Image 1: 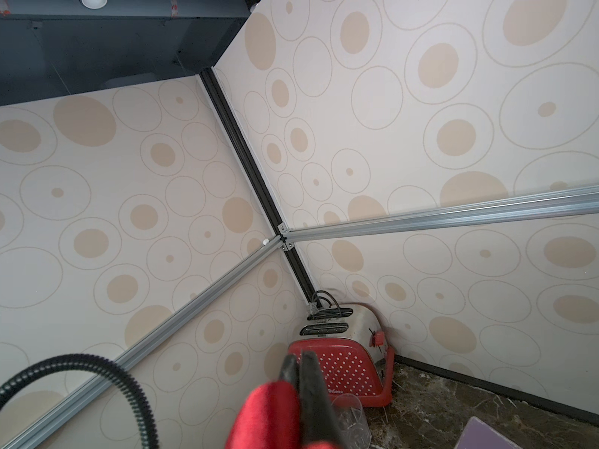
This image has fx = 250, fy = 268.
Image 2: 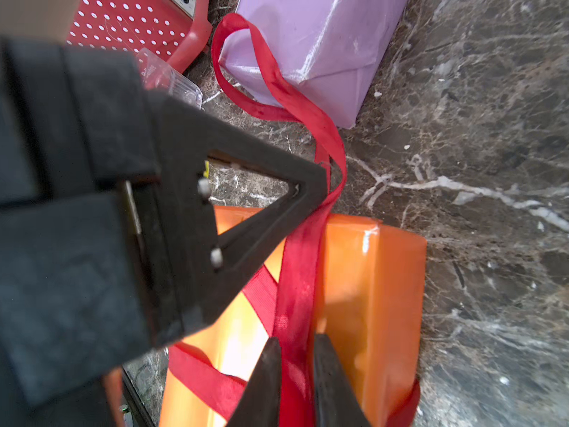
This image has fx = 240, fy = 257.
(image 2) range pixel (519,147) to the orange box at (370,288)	14.5 centimeters
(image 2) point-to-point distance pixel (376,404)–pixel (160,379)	41.8 centimeters
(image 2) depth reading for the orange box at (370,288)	8.8 centimeters
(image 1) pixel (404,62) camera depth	42.6 centimeters
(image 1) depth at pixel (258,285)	80.2 centimeters
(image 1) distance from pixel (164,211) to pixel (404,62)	60.7 centimeters
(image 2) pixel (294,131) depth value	27.0 centimeters
